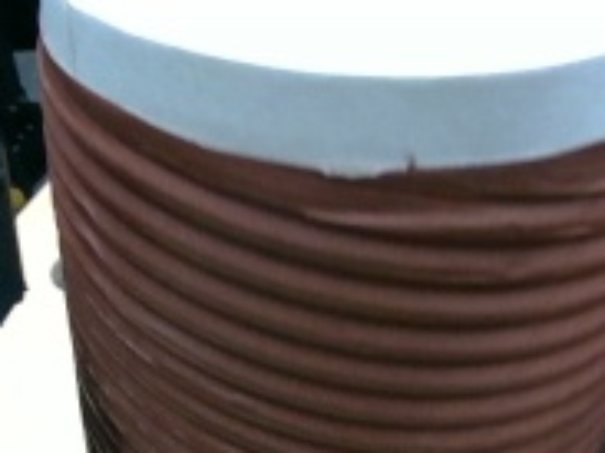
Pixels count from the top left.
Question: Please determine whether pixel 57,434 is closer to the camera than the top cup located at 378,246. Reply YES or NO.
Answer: NO

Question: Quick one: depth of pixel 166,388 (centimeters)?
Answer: 8.1 centimeters

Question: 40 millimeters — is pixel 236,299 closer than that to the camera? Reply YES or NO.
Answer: NO

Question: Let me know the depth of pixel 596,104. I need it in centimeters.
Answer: 6.1 centimeters

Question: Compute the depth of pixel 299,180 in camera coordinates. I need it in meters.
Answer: 0.062 meters

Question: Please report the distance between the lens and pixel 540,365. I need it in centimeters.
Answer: 7.5 centimeters

